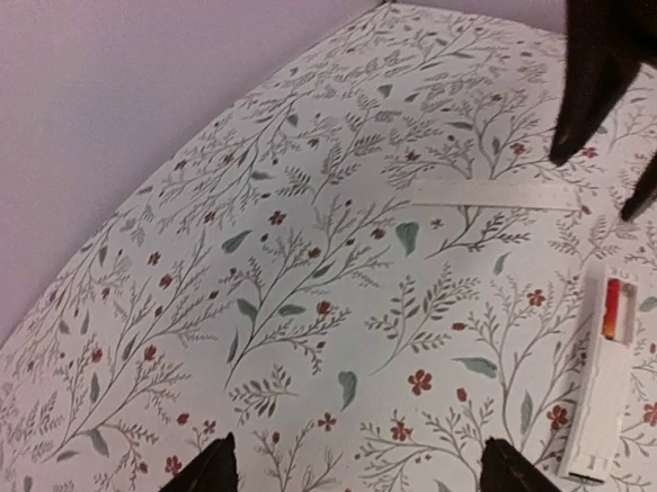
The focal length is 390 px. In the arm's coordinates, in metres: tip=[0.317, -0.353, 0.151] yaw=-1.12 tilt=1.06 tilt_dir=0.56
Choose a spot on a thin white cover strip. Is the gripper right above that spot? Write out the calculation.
Thin white cover strip: at (496, 194)
Going straight down, the gripper lands at: (405, 480)
Error right in the image ≈ 0.093 m
Error up in the image ≈ 0.219 m
Image right, in the arm's axes = (cos(yaw), sin(yaw)) = (cos(-1.12), sin(-1.12)) = (0.436, -0.900)
Image up, in the arm's axes = (-sin(yaw), cos(yaw)) = (0.900, 0.436)
Move = error right × image right + error up × image up = 0.093 × (0.436, -0.900) + 0.219 × (0.900, 0.436) = (0.238, 0.012) m
Goal = tip + move = (0.317, -0.353) + (0.238, 0.012) = (0.555, -0.341) m
Distance to move = √(0.238² + 0.012²) = 0.238 m
Lined up (within 0.02 m)? 0.238 ≥ 0.02, so no
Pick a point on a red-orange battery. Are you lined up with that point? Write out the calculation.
Red-orange battery: at (612, 310)
Going straight down, the gripper lands at: (405, 480)
Error right in the image ≈ 0.150 m
Error up in the image ≈ 0.090 m
Image right, in the arm's axes = (cos(yaw), sin(yaw)) = (cos(-1.12), sin(-1.12)) = (0.436, -0.900)
Image up, in the arm's axes = (-sin(yaw), cos(yaw)) = (0.900, 0.436)
Move = error right × image right + error up × image up = 0.150 × (0.436, -0.900) + 0.090 × (0.900, 0.436) = (0.146, -0.096) m
Goal = tip + move = (0.317, -0.353) + (0.146, -0.096) = (0.463, -0.449) m
Distance to move = √(0.146² + (-0.096)²) = 0.175 m
Lined up (within 0.02 m)? 0.175 ≥ 0.02, so no
